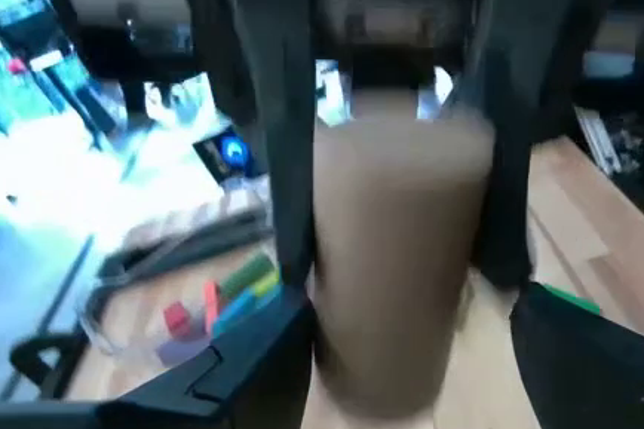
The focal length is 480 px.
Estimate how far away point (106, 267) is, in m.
0.774
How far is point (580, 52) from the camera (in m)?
0.108
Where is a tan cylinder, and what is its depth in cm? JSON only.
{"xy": [399, 166], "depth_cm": 7.5}
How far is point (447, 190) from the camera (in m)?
0.077
